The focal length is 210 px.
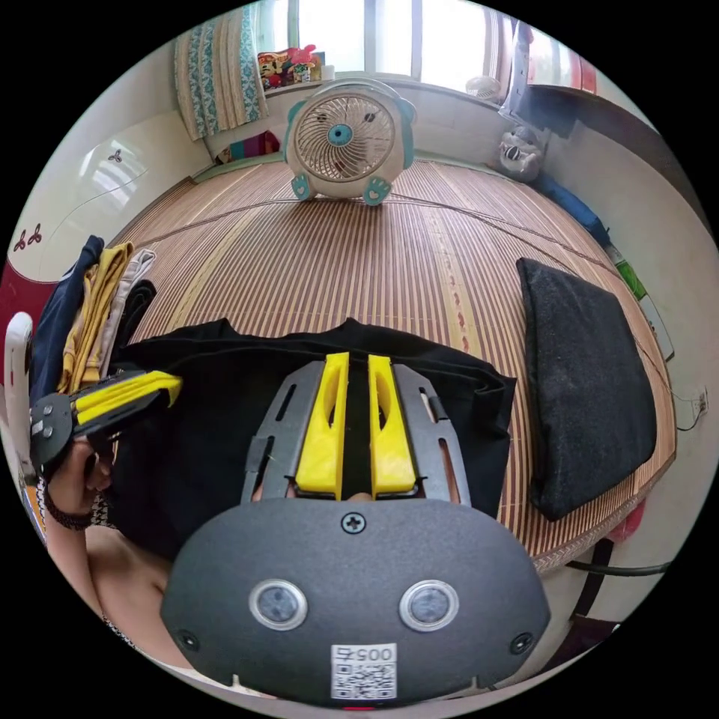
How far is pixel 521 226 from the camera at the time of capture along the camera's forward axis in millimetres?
426

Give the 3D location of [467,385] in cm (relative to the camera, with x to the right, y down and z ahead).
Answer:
(11.4, 2.3, 20.8)

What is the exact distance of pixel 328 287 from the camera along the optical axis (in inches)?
11.71

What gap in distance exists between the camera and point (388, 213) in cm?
40.4

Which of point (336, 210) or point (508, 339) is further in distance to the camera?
point (336, 210)

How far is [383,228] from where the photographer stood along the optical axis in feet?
1.224

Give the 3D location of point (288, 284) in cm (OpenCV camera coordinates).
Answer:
(-11.3, -12.1, 29.9)

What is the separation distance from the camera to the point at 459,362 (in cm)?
22.6

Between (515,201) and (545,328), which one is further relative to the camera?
(515,201)

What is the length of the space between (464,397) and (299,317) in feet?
0.748

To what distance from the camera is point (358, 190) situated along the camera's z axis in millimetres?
391

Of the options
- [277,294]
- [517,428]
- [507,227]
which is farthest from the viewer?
[507,227]

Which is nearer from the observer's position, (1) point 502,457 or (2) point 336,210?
(1) point 502,457

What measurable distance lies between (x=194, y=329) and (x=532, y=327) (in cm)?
47.5

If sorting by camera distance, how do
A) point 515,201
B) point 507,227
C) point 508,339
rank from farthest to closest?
point 515,201 → point 507,227 → point 508,339

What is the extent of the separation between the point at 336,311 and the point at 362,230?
0.711ft

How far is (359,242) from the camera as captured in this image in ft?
1.147

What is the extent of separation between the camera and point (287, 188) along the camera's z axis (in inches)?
19.62

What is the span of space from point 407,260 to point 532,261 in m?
0.214

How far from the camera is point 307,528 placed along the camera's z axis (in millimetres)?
42

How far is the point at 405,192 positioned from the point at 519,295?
434 mm

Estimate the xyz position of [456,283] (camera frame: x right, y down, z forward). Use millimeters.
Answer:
(152, -128, 303)

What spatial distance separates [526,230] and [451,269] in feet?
1.332
